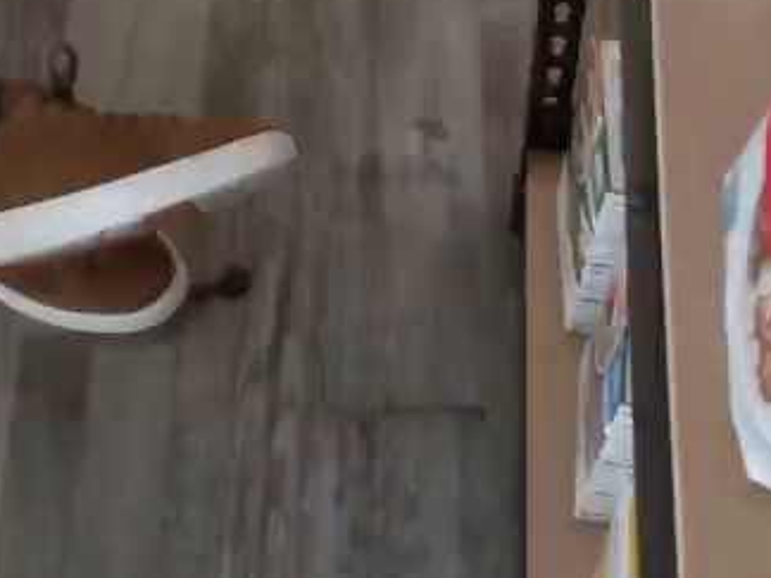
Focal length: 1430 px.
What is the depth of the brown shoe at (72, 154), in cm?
108.9
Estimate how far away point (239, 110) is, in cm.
129.7
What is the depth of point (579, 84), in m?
1.086
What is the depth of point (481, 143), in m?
1.304
